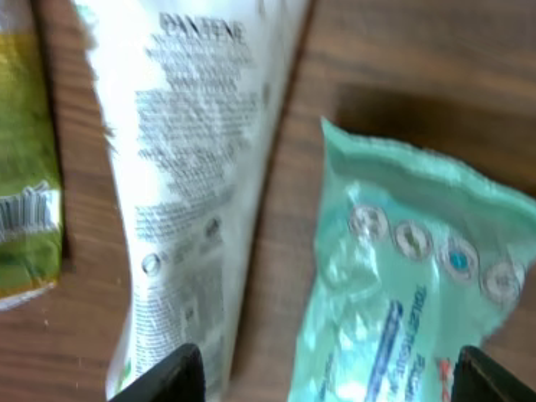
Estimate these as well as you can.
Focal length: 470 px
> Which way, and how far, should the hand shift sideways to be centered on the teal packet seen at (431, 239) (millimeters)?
From here, 31 millimeters right.
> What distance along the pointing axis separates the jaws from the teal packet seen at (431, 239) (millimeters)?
About 50 millimeters along the axis.
